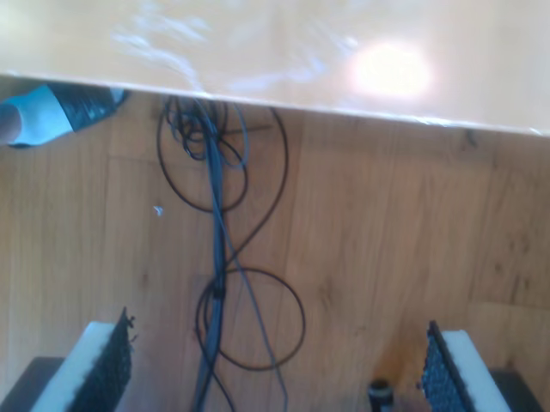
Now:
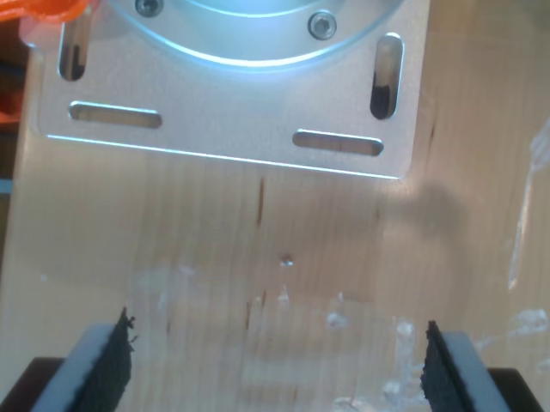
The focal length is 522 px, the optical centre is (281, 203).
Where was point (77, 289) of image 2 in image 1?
out of view
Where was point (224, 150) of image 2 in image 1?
out of view
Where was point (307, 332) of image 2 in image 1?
out of view
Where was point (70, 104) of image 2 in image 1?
out of view
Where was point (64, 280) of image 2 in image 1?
out of view
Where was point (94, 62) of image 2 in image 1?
out of view
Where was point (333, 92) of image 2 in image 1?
out of view
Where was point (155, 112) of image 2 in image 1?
out of view
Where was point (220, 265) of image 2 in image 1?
out of view
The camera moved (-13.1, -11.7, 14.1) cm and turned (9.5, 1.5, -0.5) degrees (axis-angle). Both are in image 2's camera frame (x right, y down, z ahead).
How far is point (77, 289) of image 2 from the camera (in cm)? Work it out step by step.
Same point in image 1: out of view, so can't triangulate
Depth by eye: about 18.5 cm
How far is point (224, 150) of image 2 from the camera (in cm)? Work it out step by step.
Same point in image 1: out of view, so can't triangulate
Depth by eye: about 17.9 cm
